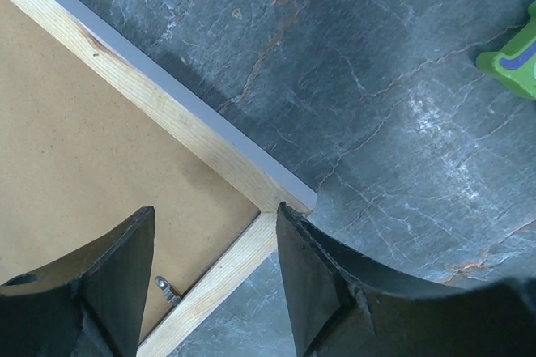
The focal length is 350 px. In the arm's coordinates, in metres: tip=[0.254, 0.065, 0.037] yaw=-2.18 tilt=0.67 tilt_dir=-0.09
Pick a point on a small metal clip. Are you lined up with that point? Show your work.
Small metal clip: at (172, 296)
Where the gripper would land, going straight down: (235, 193)
Error right in the picture: about -0.037 m
Error up in the picture: about -0.070 m
Picture right, in the arm's axes = (cos(yaw), sin(yaw)) = (cos(-2.18), sin(-2.18)) = (-0.572, -0.820)
Picture up, in the arm's axes = (-sin(yaw), cos(yaw)) = (0.820, -0.572)
Move = error right * picture right + error up * picture up = -0.037 * (-0.572, -0.820) + (-0.070) * (0.820, -0.572) = (-0.036, 0.070) m
New position = tip + move = (0.254, 0.065) + (-0.036, 0.070) = (0.218, 0.135) m
Distance to move = sqrt((-0.036)^2 + 0.070^2) = 0.079 m
Lined up (within 0.02 m)? 0.079 >= 0.02, so no
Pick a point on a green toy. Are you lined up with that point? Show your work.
Green toy: at (527, 65)
Where the gripper would land, going straight down: (235, 193)
Error right in the picture: about 0.101 m
Error up in the picture: about 0.061 m
Picture right, in the arm's axes = (cos(yaw), sin(yaw)) = (cos(-2.18), sin(-2.18)) = (-0.572, -0.820)
Picture up, in the arm's axes = (-sin(yaw), cos(yaw)) = (0.820, -0.572)
Move = error right * picture right + error up * picture up = 0.101 * (-0.572, -0.820) + 0.061 * (0.820, -0.572) = (-0.008, -0.118) m
New position = tip + move = (0.254, 0.065) + (-0.008, -0.118) = (0.246, -0.053) m
Distance to move = sqrt((-0.008)^2 + (-0.118)^2) = 0.118 m
Lined up (within 0.02 m)? 0.118 >= 0.02, so no
